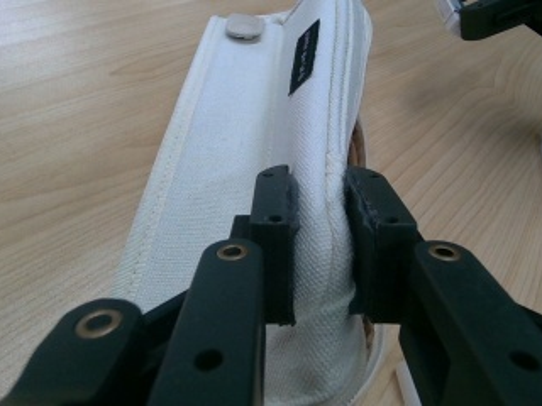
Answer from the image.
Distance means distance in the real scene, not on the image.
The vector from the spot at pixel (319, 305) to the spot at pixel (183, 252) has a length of 9.7 centimeters.
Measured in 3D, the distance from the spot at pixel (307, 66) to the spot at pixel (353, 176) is 7.0 centimeters.
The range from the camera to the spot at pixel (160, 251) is 17.5 centimeters.
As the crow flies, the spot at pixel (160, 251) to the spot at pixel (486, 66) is 36.3 centimeters.
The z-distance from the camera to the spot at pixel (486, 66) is 35.7 centimeters.
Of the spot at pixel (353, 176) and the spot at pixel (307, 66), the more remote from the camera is the spot at pixel (307, 66).
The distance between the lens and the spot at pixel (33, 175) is 18.5 centimeters.
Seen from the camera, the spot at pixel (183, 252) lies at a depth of 17.6 centimeters.
